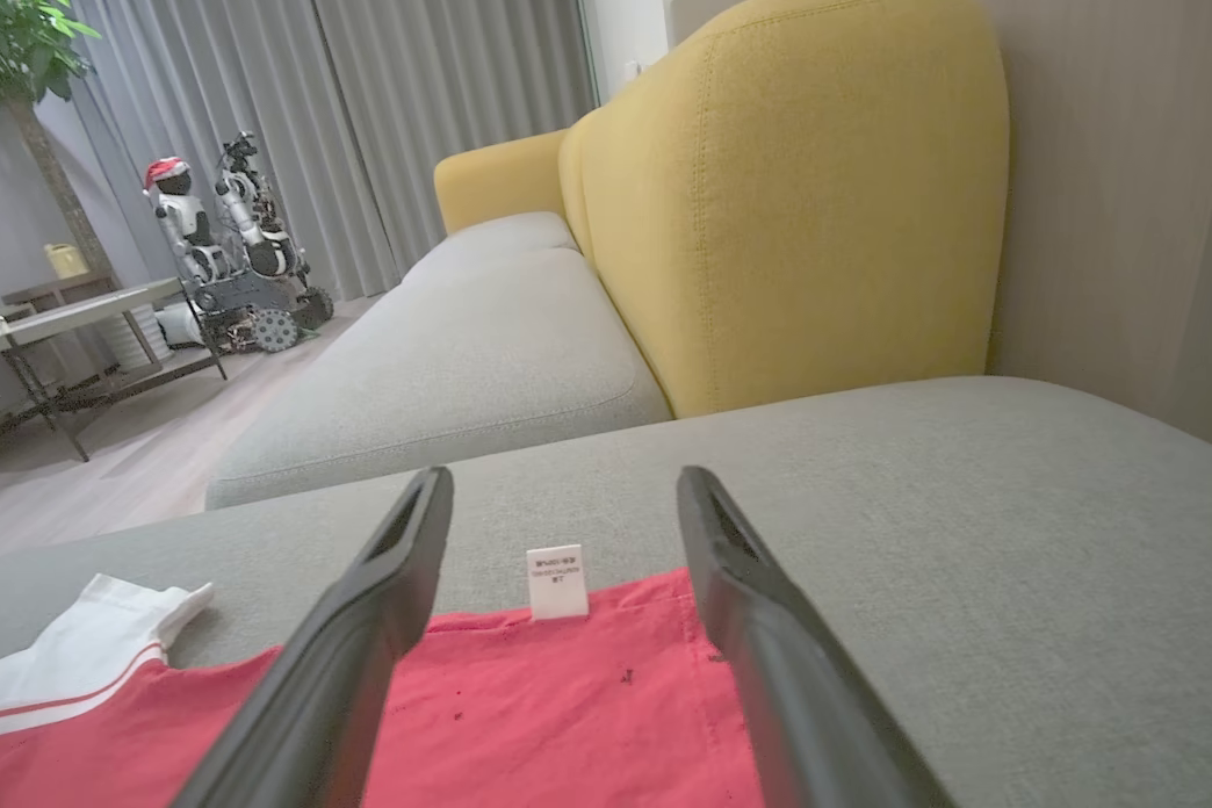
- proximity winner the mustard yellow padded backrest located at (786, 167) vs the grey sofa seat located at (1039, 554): the grey sofa seat
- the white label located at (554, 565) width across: 1.1 in
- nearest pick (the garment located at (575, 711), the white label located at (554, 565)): the garment
